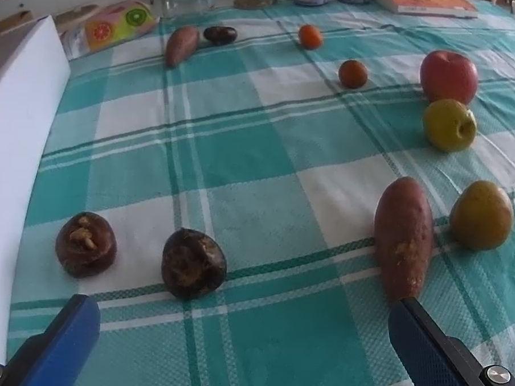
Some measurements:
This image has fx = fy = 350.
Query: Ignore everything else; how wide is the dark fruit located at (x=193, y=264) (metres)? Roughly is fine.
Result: 0.04 m
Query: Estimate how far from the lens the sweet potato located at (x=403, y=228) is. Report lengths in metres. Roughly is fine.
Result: 0.20 m
